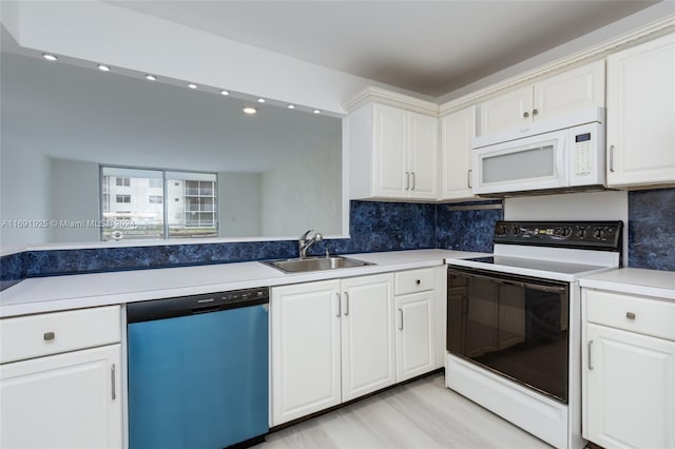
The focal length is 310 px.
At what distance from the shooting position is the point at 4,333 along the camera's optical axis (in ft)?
3.49

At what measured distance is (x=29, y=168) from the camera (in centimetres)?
435

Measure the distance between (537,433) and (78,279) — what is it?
8.19ft

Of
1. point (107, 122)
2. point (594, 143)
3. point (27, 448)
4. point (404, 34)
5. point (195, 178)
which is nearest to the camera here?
point (27, 448)

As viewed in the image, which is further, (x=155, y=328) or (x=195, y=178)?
(x=195, y=178)

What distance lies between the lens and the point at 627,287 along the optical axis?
1349 mm

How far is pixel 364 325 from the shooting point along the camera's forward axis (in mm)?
1915

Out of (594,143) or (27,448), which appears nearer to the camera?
(27,448)

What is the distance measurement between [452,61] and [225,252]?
221 cm

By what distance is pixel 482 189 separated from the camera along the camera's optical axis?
2.16 meters

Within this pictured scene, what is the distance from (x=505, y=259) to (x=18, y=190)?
5.50 m

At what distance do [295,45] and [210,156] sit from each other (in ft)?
14.0

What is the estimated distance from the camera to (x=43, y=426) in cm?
113

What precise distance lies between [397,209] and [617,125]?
1.58 m

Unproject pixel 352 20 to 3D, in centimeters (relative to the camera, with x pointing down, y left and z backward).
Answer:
(-123, -9, -185)

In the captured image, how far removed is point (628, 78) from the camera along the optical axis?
5.03 ft

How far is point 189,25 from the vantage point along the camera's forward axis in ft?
6.16

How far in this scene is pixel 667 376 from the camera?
1.25 m

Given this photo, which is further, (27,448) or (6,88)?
(6,88)

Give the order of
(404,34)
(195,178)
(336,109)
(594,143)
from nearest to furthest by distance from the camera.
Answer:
1. (594,143)
2. (404,34)
3. (336,109)
4. (195,178)

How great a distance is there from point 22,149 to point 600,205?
640 cm

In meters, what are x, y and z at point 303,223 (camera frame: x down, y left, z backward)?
(-0.01, 0.63, -5.63)

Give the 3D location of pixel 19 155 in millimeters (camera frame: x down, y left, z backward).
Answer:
(-913, 4202, -4047)
